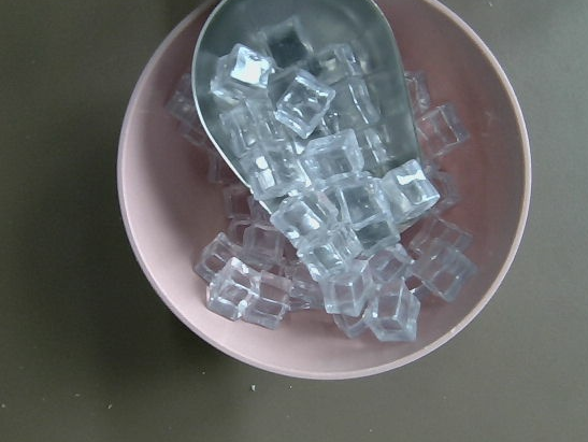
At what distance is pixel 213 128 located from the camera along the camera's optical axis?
241 millimetres

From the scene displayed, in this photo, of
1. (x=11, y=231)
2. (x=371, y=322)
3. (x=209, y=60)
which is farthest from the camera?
(x=11, y=231)

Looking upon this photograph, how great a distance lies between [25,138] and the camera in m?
0.334

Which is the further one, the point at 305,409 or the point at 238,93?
the point at 305,409

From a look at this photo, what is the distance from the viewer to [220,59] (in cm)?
24.0

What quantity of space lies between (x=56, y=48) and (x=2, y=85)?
0.045 m

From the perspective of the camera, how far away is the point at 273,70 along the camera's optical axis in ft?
0.800

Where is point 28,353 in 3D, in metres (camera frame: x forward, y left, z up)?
(0.332, 0.182, -0.090)

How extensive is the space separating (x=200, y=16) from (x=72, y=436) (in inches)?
11.15

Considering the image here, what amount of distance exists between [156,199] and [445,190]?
16.6cm

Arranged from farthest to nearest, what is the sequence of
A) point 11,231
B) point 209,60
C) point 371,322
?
point 11,231
point 371,322
point 209,60

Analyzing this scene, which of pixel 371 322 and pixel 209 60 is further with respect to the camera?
pixel 371 322

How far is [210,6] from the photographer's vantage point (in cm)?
23.7

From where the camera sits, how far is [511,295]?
340 millimetres

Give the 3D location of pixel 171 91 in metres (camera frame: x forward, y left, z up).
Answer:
(0.265, 0.066, 0.069)

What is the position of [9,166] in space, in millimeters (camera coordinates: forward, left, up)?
(333, 195, 38)

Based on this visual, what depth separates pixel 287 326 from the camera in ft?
0.940

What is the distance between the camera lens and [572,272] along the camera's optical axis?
1.118 feet

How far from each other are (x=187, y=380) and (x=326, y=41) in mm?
233

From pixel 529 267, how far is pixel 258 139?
0.212 metres

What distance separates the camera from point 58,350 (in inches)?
13.11

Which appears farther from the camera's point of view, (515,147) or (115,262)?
(115,262)

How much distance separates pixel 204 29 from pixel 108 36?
0.148m
